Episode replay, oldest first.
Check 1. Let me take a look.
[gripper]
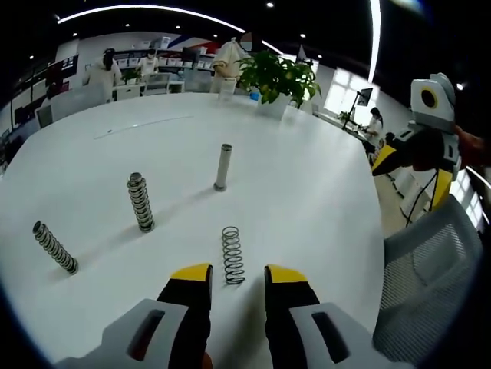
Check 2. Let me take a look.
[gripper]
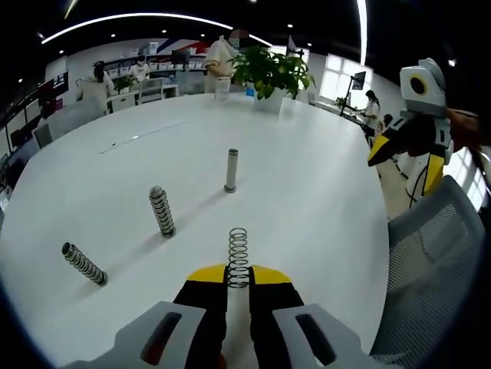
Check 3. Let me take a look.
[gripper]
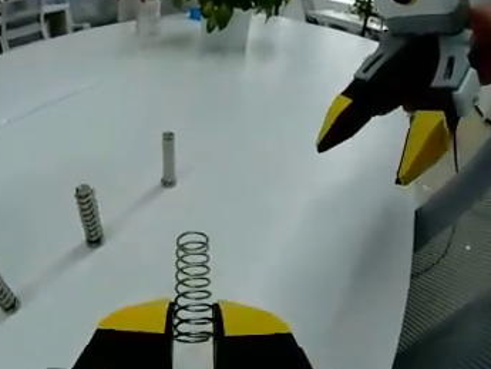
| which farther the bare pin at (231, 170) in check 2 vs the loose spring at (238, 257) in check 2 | bare pin |
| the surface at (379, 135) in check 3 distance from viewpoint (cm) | 47.4 |
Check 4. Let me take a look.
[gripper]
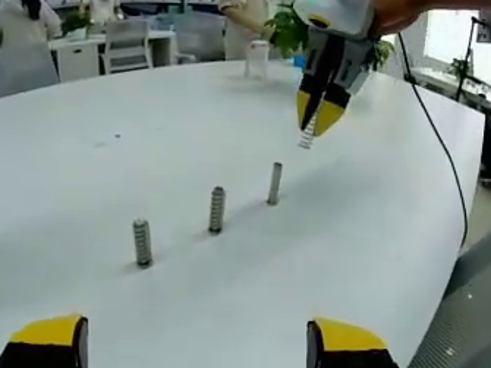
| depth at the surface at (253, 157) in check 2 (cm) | 30.8 |
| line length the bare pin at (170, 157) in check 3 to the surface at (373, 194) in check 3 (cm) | 23.9 |
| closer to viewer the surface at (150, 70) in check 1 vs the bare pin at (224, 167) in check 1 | bare pin at (224, 167) in check 1 |
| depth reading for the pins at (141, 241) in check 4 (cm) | 28.0 |
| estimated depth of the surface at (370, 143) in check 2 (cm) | 204.8 |
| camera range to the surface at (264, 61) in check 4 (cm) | 106.8 |
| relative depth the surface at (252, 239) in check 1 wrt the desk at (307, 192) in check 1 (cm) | -9.0 |
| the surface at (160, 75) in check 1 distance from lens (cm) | 196.6 |
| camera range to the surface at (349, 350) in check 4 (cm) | 8.6 |
